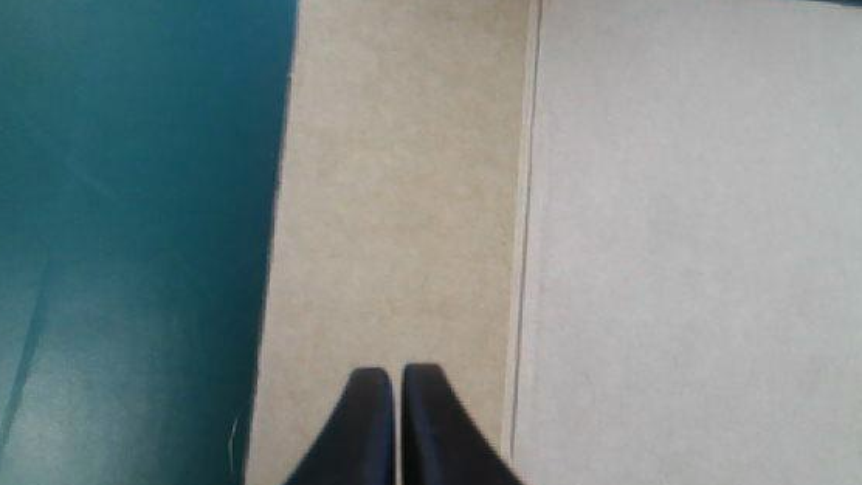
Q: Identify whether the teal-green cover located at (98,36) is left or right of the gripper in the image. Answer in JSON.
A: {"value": "left"}
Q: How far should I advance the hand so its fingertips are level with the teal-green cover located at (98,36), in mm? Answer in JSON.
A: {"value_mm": 172}
